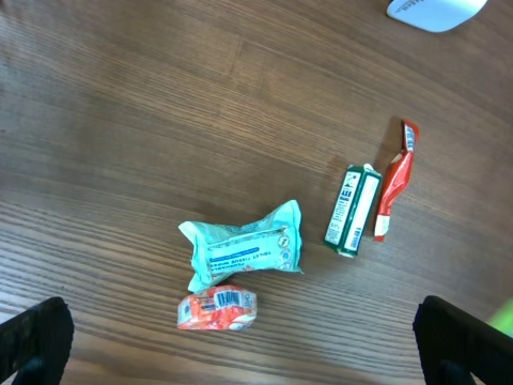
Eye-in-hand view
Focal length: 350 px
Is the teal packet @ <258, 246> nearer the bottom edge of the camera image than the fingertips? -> no
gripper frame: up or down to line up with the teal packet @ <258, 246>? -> down
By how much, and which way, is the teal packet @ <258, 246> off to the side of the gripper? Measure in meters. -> right 0.012
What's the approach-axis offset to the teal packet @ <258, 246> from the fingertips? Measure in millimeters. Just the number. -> 208
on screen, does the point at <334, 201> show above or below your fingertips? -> above
